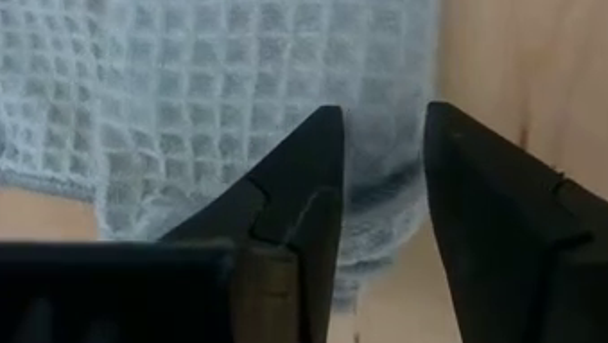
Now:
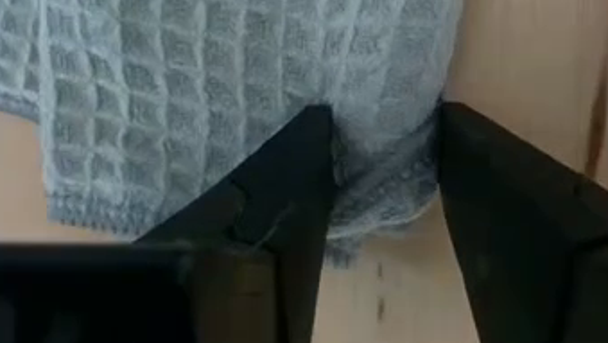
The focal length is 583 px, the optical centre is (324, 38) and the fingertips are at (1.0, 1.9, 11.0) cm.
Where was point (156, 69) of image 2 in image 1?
[185, 135]
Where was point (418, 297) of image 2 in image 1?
[386, 324]
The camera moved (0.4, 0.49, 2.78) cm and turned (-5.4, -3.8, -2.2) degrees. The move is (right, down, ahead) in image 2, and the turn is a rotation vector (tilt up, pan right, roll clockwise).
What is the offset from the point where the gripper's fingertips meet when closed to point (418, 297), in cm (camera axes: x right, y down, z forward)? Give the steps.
In image 1: (386, 324)
Lens distortion: small
Without the rotation = (386, 324) rotated by (5.4, 3.8, 2.2) degrees = (412, 264)
Disparity in y = 264 - 297 = -33 px
Pixels from centre = 264 - 38 = 226 px
Depth = (focal length * move down - pixels from centre * move ahead) / disparity = (583 * 0.49 - 226 * 2.78) / (-33) = (285.67 - 628.28) / (-33) = -342.61 / (-33) = 10.4 cm
Right of the camera = (x - centre x) * depth / focal length = (418 - 324) * 10.4 / 583 = 1.7 cm
Down from the camera = (y - centre y) * depth / focal length = (297 - 38) * 10.4 / 583 = 4.6 cm
Offset = (right, down, depth) - fingertips = (1.7, 4.6, 10.4) - (1.0, 1.9, 11.0) = (0.7, 2.7, -0.6) cm
Would the fingertips close on that exact spot? no
